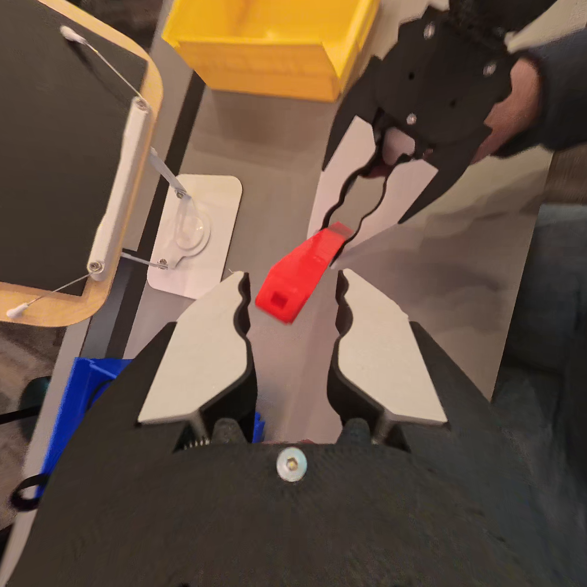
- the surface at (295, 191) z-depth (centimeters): 40.2
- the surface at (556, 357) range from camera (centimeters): 31.8
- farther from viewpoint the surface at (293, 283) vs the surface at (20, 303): surface at (20, 303)
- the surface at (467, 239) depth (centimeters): 31.4
